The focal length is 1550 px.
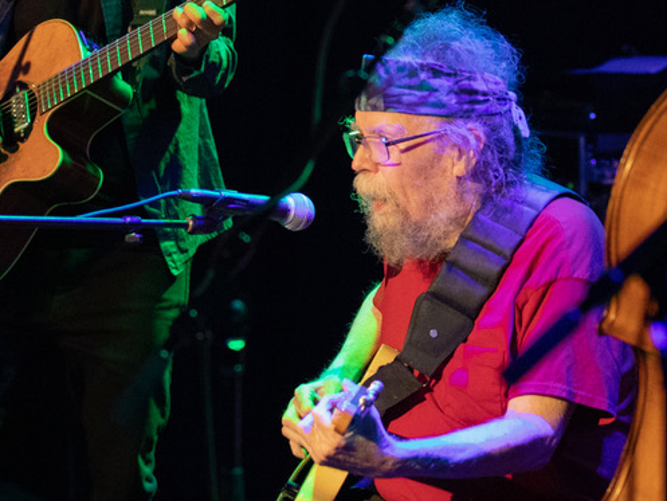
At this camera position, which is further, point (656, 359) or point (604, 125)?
point (604, 125)

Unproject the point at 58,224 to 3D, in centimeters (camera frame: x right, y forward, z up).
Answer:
(-52, 298, 5)

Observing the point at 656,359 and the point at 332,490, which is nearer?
the point at 656,359

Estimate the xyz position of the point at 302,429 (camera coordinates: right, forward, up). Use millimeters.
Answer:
(-53, 2698, -308)

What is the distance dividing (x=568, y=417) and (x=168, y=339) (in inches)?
51.5

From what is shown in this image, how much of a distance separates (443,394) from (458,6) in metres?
1.02

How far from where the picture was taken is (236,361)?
2095mm

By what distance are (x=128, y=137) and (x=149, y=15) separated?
30 cm

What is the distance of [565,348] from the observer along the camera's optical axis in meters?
2.77

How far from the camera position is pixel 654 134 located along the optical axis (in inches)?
83.1

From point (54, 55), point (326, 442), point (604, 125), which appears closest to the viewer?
point (326, 442)

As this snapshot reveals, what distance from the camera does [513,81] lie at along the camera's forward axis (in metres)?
3.20

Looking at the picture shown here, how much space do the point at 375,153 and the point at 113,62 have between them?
83cm

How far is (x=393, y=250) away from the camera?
10.2 feet

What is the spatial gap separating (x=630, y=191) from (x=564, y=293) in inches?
27.6

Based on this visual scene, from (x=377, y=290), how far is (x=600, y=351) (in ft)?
1.89

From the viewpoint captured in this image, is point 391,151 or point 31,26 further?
point 31,26

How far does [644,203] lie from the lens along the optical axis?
2.11m

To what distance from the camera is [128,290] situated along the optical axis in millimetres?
3748

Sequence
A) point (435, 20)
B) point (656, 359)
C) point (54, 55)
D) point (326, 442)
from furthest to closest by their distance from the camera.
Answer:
point (54, 55) > point (435, 20) > point (326, 442) > point (656, 359)

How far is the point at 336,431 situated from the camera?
2606mm

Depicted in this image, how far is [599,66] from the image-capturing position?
5.69 metres

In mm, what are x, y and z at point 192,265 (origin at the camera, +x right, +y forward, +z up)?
(-377, 4173, -39)
